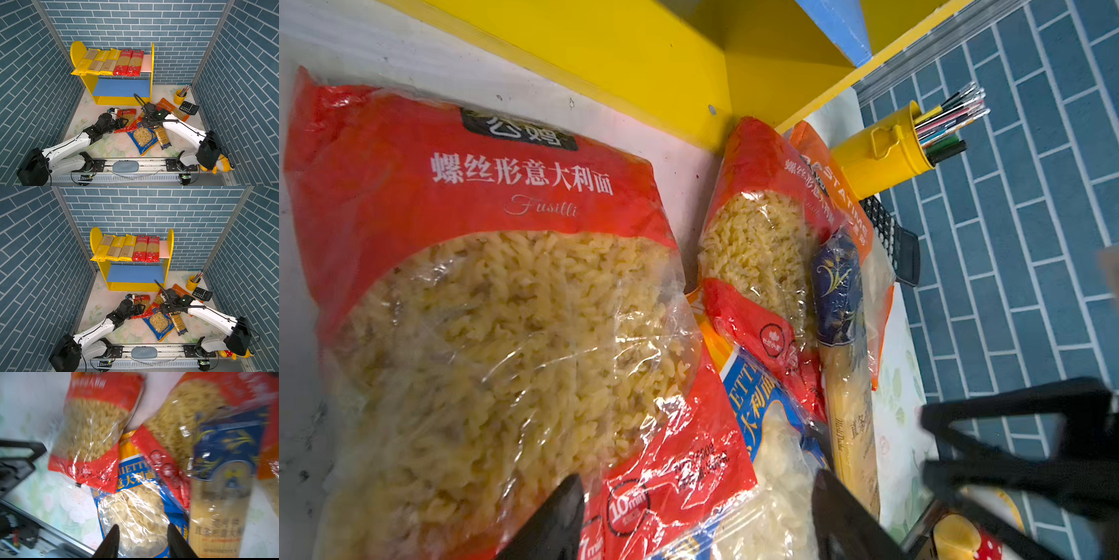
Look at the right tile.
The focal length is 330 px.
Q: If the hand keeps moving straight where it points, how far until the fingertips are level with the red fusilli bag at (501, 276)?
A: Roughly 6.0 cm.
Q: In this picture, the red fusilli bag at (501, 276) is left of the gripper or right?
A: It's left for the red fusilli bag at (501, 276).
